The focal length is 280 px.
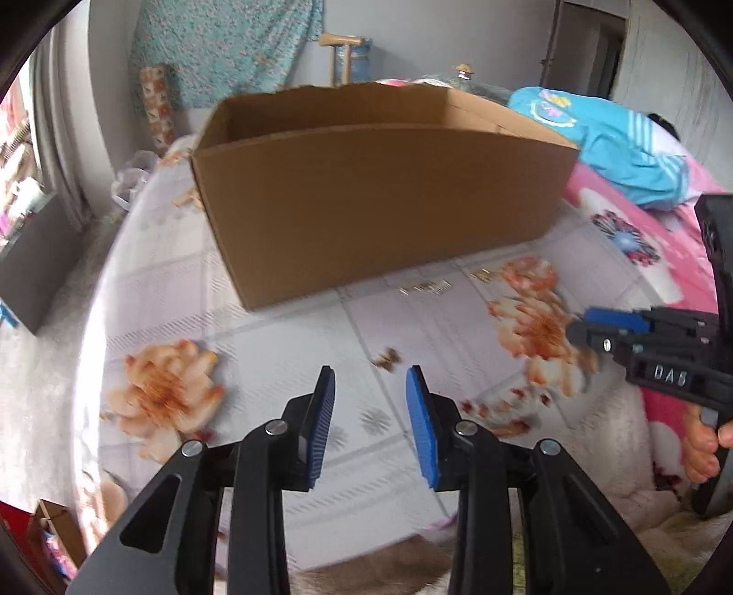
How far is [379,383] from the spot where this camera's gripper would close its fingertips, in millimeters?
28

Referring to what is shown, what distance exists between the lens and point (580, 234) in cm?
24.9

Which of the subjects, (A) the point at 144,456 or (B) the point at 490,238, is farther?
(B) the point at 490,238

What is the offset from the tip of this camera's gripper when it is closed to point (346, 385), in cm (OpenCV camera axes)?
(-1.1, 0.9, 2.4)

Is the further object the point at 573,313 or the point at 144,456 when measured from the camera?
the point at 573,313

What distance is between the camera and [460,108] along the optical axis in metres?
0.283

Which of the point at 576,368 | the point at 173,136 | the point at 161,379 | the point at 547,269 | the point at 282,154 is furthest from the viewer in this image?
the point at 173,136

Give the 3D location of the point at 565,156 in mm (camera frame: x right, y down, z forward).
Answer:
(165, -127, 165)

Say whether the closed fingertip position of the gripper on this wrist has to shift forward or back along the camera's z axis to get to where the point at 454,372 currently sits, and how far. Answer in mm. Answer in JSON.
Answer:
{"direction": "forward", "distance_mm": 32}

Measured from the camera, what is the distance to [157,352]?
0.501ft

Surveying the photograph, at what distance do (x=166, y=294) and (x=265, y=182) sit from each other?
5.55 inches

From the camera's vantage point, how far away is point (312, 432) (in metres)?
0.070

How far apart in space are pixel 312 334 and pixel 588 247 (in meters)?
0.301

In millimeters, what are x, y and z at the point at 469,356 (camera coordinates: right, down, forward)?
(66, 30, 170)

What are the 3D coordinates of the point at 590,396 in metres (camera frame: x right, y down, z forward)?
(0.164, 0.064, 0.151)

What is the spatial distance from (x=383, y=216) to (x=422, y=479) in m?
0.148

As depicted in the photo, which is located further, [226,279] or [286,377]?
[226,279]

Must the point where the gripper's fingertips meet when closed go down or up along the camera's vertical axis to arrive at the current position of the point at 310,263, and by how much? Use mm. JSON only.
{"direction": "up", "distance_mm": 62}

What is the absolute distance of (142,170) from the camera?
1029 millimetres

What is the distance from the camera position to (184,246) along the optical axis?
0.220m

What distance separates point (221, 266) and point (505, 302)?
228 millimetres

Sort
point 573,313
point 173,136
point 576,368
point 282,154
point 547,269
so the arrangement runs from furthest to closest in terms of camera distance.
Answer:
1. point 173,136
2. point 547,269
3. point 573,313
4. point 576,368
5. point 282,154

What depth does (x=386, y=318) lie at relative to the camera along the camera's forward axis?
18.4 cm

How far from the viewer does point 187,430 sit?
127 millimetres

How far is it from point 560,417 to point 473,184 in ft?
0.538

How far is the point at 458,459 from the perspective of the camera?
0.226 ft

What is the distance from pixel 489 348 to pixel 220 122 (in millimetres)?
280
